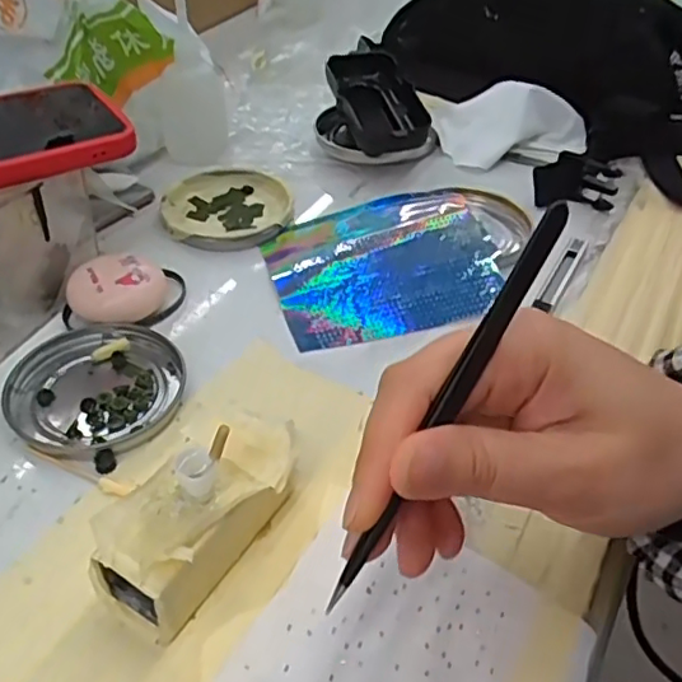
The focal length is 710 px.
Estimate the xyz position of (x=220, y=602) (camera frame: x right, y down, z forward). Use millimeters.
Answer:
(-44, 95, 258)

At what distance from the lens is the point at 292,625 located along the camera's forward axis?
0.831 feet

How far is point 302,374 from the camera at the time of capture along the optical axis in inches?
13.75

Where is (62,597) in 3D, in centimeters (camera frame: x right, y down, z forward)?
(-10.2, 9.4, 26.2)

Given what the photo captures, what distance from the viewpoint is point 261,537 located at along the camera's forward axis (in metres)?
0.280

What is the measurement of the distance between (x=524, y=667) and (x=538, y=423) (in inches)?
3.74

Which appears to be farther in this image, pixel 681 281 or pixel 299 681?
pixel 681 281

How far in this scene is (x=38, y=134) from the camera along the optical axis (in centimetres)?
46.0

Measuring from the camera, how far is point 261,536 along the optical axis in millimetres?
280

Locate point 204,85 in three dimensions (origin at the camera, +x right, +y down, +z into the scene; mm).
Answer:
(-94, -175, 489)

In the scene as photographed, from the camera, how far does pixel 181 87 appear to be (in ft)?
1.580

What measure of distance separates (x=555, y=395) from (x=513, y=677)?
105mm

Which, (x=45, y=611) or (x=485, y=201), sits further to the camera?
(x=485, y=201)

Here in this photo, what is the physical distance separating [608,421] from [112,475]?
7.91 inches

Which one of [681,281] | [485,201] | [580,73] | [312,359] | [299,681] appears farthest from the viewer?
[580,73]

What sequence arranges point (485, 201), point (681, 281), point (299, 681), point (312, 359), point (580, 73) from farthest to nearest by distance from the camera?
1. point (580, 73)
2. point (485, 201)
3. point (681, 281)
4. point (312, 359)
5. point (299, 681)

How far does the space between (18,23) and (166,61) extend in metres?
0.090

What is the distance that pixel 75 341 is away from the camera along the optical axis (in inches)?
13.98

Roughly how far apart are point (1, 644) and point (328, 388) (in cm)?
16.9

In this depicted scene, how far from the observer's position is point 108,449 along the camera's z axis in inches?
12.04

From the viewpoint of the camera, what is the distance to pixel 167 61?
0.468m

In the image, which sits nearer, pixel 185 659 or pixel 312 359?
pixel 185 659

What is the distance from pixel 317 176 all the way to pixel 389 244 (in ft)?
0.368
